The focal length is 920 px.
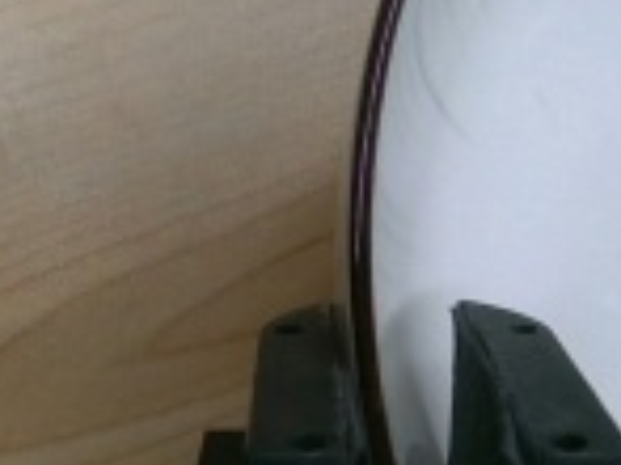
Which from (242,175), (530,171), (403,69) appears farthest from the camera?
(242,175)

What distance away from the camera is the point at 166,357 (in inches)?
5.94

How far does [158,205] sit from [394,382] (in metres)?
0.065

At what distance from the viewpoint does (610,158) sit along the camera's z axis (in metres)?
0.155

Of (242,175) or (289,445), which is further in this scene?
(242,175)

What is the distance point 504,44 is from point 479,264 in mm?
32

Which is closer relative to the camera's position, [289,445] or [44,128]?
[289,445]

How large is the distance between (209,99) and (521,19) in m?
0.056

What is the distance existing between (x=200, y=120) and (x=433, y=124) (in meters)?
0.053

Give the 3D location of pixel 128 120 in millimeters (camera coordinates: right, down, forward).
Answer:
(-31, -19, 160)

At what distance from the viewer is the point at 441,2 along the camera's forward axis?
122 millimetres

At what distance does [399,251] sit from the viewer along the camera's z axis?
0.385 ft

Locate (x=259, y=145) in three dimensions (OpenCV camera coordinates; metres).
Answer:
(-0.009, -0.015, 0.166)

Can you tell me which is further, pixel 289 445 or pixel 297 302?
pixel 297 302

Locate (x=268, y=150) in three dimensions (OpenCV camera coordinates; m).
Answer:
(-0.008, -0.014, 0.166)

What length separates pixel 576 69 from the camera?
14.8 centimetres

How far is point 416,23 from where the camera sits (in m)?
0.118

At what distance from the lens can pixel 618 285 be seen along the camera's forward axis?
0.155 m

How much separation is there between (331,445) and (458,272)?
55mm

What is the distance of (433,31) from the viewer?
0.122 m

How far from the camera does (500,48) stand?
0.135m

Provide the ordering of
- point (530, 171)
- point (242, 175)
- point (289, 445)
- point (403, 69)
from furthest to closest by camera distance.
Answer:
point (242, 175), point (530, 171), point (403, 69), point (289, 445)
